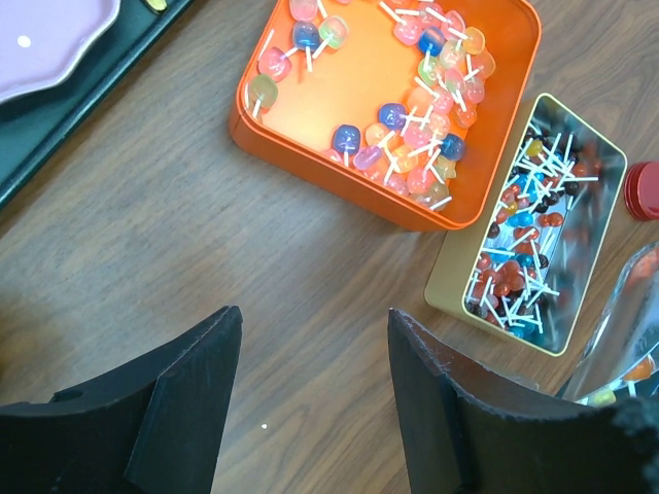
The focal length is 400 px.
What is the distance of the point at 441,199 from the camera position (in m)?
0.331

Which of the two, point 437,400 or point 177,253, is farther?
point 177,253

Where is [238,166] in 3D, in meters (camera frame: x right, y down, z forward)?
(-0.069, -0.060, 0.284)

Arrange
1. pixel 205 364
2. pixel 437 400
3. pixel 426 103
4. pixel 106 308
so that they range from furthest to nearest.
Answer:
pixel 426 103, pixel 106 308, pixel 205 364, pixel 437 400

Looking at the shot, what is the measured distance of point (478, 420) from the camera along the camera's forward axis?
0.060 metres

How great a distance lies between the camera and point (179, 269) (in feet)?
0.892

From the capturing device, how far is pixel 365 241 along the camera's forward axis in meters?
0.319

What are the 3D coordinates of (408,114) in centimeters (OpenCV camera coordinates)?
(5.9, -11.0, 32.6)

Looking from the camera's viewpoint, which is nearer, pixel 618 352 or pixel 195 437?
pixel 195 437

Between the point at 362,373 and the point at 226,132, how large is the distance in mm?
210

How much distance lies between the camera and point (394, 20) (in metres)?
0.322

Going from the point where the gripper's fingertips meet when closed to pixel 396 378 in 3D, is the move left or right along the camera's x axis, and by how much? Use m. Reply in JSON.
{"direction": "right", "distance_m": 0.027}

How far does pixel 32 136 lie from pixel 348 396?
0.912 ft

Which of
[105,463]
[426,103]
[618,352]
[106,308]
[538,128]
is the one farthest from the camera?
[538,128]

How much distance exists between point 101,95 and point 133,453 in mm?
234

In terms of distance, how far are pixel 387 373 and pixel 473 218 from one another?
0.464ft

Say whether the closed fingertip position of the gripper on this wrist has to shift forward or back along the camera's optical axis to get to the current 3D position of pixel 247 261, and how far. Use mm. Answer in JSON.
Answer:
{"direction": "forward", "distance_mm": 140}

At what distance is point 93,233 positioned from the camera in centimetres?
25.4

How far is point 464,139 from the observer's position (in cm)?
34.8

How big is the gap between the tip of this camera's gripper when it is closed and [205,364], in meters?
0.051

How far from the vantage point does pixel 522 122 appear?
31.3 centimetres

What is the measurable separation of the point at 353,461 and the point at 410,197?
0.709 ft

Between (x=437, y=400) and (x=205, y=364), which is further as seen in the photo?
(x=205, y=364)

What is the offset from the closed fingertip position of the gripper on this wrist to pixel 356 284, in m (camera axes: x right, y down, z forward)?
(0.024, 0.003, 0.169)

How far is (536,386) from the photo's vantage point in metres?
0.382

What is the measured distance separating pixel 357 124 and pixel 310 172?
68 millimetres

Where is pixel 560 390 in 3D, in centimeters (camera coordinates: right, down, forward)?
(22.2, 13.9, 39.3)
